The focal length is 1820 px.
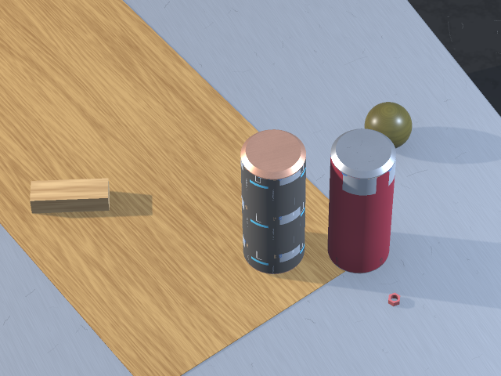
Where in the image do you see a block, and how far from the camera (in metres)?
(70,196), 1.592 metres

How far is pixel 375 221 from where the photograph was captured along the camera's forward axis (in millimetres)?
1500

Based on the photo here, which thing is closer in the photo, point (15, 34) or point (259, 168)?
point (259, 168)

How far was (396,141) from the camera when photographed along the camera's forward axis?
1622 mm

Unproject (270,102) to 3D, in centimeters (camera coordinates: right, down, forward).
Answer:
(1.8, -7.9, 168.6)

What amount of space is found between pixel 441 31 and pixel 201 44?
48.61 inches

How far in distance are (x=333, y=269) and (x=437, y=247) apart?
9.4 centimetres

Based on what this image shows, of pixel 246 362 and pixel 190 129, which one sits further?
pixel 190 129

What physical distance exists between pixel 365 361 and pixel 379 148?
6.99 inches

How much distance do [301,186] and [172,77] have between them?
27.1cm

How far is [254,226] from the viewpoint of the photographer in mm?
1511

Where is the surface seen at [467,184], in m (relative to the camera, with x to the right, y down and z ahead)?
(0.193, -0.003, 1.619)

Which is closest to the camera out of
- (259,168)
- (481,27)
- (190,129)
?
(259,168)

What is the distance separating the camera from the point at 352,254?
60.33 inches

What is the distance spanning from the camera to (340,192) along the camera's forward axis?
148.0cm

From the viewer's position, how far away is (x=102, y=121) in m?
1.672

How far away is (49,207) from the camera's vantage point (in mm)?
1598

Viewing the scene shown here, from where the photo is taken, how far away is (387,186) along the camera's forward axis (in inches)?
58.12
